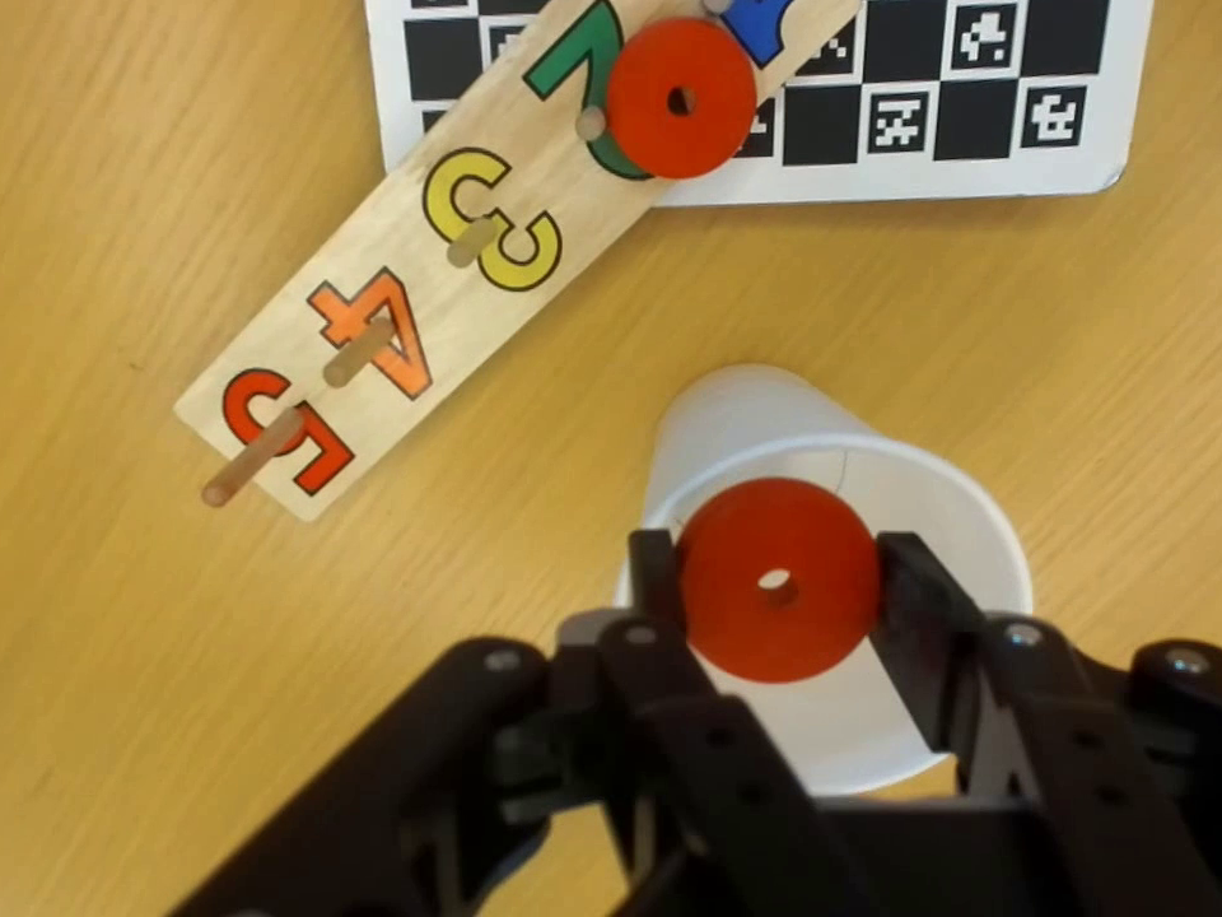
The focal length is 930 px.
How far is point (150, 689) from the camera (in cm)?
32.9
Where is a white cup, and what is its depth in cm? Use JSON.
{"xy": [850, 704], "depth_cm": 21.2}
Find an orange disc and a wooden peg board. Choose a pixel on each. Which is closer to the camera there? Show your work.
Orange disc: at (777, 549), depth ≈ 16.1 cm
Wooden peg board: at (505, 167), depth ≈ 24.4 cm
Compare the depths: 16.1 < 24.4
Closer to the camera: orange disc
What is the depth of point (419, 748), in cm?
10.1
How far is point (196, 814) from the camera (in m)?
0.349
